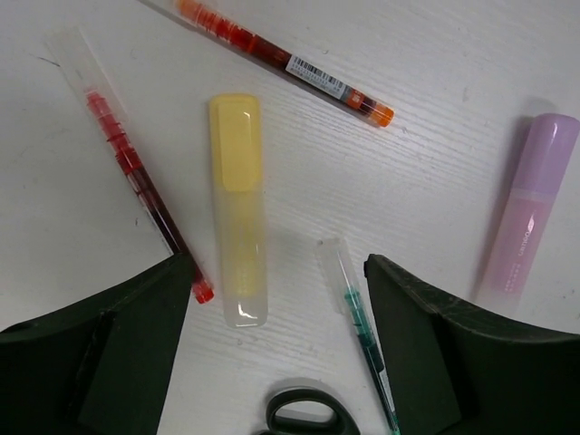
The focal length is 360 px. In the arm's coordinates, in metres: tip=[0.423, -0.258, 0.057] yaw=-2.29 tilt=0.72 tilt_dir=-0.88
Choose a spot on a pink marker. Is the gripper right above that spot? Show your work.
Pink marker: at (553, 136)
Spot straight below the gripper: (271, 240)
Error right in the image ≈ 0.145 m
Error up in the image ≈ 0.053 m
Image right, in the arm's axes = (cos(yaw), sin(yaw)) = (cos(-2.29), sin(-2.29)) = (-0.659, -0.752)
Image up, in the arm's axes = (-sin(yaw), cos(yaw)) = (0.752, -0.659)
Move = error right × image right + error up × image up = 0.145 × (-0.659, -0.752) + 0.053 × (0.752, -0.659) = (-0.056, -0.144) m
Target = tip + move = (0.423, -0.258) + (-0.056, -0.144) = (0.367, -0.402) m
Length of the move = √((-0.056)² + (-0.144)²) = 0.155 m
Lined up (within 0.02 m)? 0.155 ≥ 0.02, so no
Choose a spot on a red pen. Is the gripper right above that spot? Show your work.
Red pen: at (83, 72)
Spot straight below the gripper: (271, 240)
Error right in the image ≈ -0.085 m
Error up in the image ≈ 0.083 m
Image right, in the arm's axes = (cos(yaw), sin(yaw)) = (cos(-2.29), sin(-2.29)) = (-0.659, -0.752)
Image up, in the arm's axes = (-sin(yaw), cos(yaw)) = (0.752, -0.659)
Move = error right × image right + error up × image up = -0.085 × (-0.659, -0.752) + 0.083 × (0.752, -0.659) = (0.118, 0.009) m
Target = tip + move = (0.423, -0.258) + (0.118, 0.009) = (0.541, -0.249) m
Length of the move = √(0.118² + 0.009²) = 0.118 m
Lined up (within 0.02 m)? 0.118 ≥ 0.02, so no
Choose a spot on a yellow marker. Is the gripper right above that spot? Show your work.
Yellow marker: at (234, 112)
Spot straight below the gripper: (271, 240)
Error right in the image ≈ -0.017 m
Error up in the image ≈ 0.063 m
Image right, in the arm's axes = (cos(yaw), sin(yaw)) = (cos(-2.29), sin(-2.29)) = (-0.659, -0.752)
Image up, in the arm's axes = (-sin(yaw), cos(yaw)) = (0.752, -0.659)
Move = error right × image right + error up × image up = -0.017 × (-0.659, -0.752) + 0.063 × (0.752, -0.659) = (0.059, -0.029) m
Target = tip + move = (0.423, -0.258) + (0.059, -0.029) = (0.482, -0.287) m
Length of the move = √(0.059² + (-0.029)²) = 0.066 m
Lined up (within 0.02 m)? 0.066 ≥ 0.02, so no
